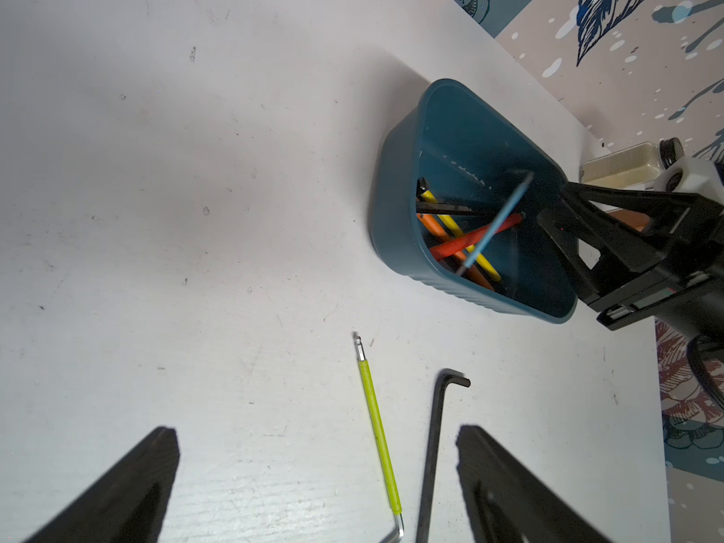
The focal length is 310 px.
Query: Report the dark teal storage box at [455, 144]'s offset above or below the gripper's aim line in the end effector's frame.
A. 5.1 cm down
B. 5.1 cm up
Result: B
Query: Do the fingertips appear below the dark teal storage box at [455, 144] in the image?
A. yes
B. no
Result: A
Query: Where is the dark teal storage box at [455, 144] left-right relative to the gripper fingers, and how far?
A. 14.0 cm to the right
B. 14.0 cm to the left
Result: A
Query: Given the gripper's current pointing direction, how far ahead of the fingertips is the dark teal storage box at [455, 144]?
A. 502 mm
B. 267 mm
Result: B
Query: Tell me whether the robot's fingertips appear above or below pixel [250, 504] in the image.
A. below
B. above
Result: B
